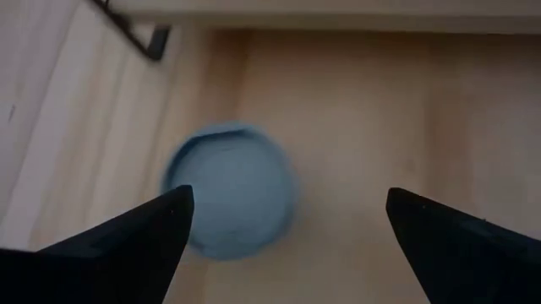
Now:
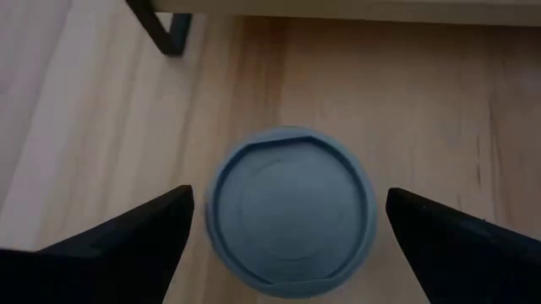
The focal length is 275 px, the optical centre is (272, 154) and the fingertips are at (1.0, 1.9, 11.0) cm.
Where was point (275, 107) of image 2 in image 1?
[236, 106]
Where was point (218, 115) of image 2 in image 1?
[186, 114]
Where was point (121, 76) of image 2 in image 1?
[110, 83]
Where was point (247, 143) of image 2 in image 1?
[193, 136]
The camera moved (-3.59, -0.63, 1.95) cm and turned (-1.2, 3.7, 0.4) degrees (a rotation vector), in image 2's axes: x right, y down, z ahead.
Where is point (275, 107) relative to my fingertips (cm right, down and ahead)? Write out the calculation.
Match in image 1: (236, 106)
Lens distortion: small
With the camera's turn undone = (236, 106) rotated by (1.2, -3.7, -0.4) degrees = (217, 100)
Disparity in x = 217 - 275 = -58 px
Pixels from centre = 217 - 272 = -55 px
Depth = (focal length · move right - pixels from centre · move ahead) / disparity = (275 · (-3.59) - (-55) · 1.95) / (-58) = (-987.25 - (-107.25)) / (-58) = -880 / (-58) = 15.2 cm
Right of the camera = (x - centre x) · depth / focal length = (275 - 272) · 15.2 / 275 = 0.2 cm
Down from the camera = (y - centre y) · depth / focal length = (107 - 154) · 15.2 / 275 = -2.6 cm
Offset = (right, down, depth) - fingertips = (0.2, -2.6, 15.2) - (1.0, 1.9, 11.0) = (-0.8, -4.5, 4.2) cm
Between the fingers? no
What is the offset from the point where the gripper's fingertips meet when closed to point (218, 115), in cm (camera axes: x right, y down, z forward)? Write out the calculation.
Match in image 1: (186, 114)
Lens distortion: small
With the camera's turn undone = (186, 114) rotated by (1.2, -3.7, -0.4) degrees = (165, 108)
Disparity in x = 165 - 218 = -53 px
Pixels from centre = 165 - 272 = -107 px
Depth = (focal length · move right - pixels from centre · move ahead) / disparity = (275 · (-3.59) - (-107) · 1.95) / (-53) = (-987.25 - (-208.65)) / (-53) = -778.6 / (-53) = 14.7 cm
Right of the camera = (x - centre x) · depth / focal length = (218 - 272) · 14.7 / 275 = -2.9 cm
Down from the camera = (y - centre y) · depth / focal length = (115 - 154) · 14.7 / 275 = -2.1 cm
Offset = (right, down, depth) - fingertips = (-2.9, -2.1, 14.7) - (1.0, 1.9, 11.0) = (-3.9, -4.0, 3.7) cm
Between the fingers? no
